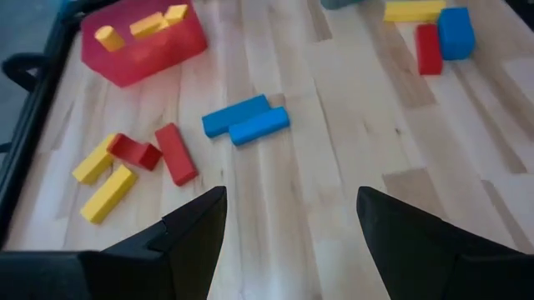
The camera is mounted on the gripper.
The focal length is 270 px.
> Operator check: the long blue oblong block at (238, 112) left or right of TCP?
Left.
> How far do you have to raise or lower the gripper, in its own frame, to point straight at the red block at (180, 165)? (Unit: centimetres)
7.5 cm down.
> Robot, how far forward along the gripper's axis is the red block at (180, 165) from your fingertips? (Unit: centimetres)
21.4 cm.
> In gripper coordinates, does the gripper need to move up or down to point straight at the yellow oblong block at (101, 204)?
Down.
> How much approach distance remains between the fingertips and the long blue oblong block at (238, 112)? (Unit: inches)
10.0 in.
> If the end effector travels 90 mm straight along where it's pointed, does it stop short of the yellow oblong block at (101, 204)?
Yes.
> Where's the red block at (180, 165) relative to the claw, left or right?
Left.
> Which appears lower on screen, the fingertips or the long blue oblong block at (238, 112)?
The fingertips.
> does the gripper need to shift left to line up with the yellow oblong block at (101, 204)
Yes.
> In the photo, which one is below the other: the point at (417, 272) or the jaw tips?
The point at (417, 272).
